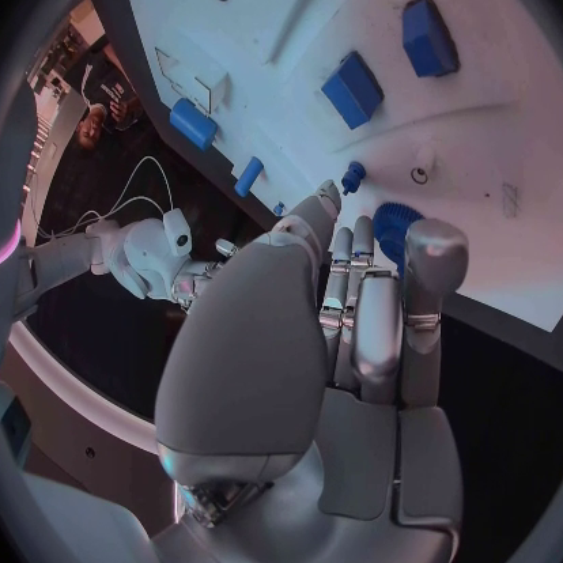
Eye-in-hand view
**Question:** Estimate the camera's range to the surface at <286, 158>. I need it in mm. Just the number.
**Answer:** 170

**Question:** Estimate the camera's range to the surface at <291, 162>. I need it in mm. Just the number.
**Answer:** 172

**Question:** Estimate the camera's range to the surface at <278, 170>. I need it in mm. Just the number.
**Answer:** 191

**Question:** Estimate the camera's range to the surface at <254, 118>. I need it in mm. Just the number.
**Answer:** 146

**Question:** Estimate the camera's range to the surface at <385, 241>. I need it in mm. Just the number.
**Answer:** 136

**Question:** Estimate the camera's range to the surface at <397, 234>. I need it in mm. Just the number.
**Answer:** 125

